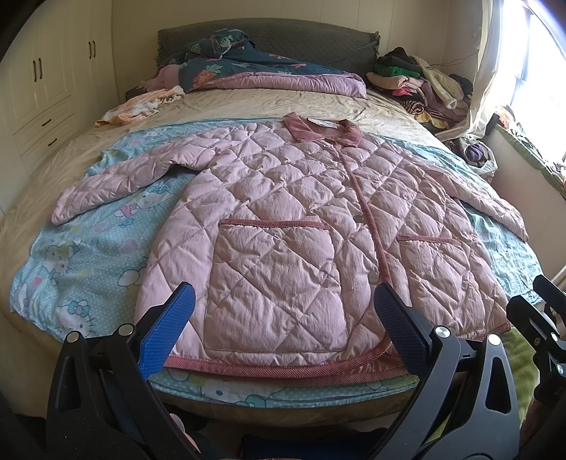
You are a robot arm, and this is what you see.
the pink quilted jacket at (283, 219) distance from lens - 29.3 cm
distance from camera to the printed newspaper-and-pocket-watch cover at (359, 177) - not in frame
